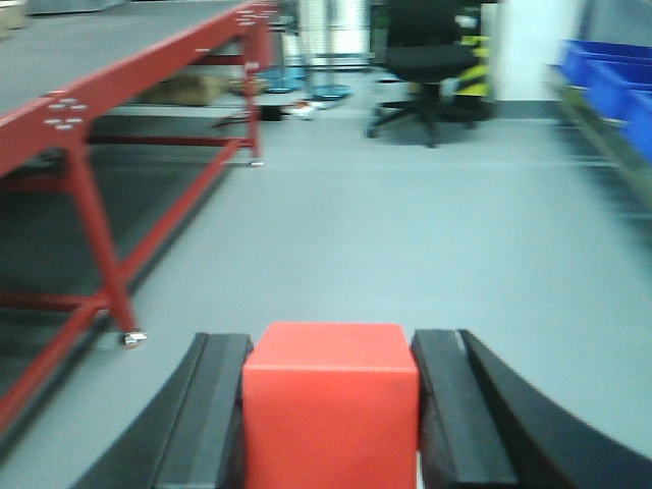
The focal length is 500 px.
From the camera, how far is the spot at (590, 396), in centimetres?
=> 130.5
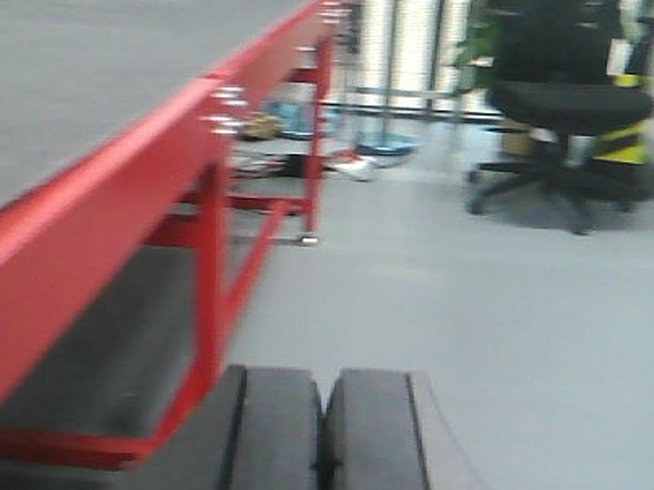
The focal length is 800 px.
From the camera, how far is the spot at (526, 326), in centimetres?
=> 219.1
